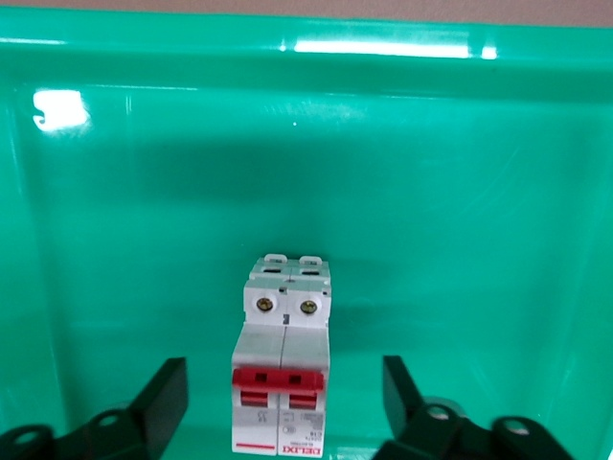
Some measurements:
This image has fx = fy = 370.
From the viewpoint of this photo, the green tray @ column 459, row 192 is 17.6 cm away.
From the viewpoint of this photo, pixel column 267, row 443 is 13.7 cm away.
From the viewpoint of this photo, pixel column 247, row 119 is 17.0 cm away.
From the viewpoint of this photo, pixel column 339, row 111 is 16.8 cm away.
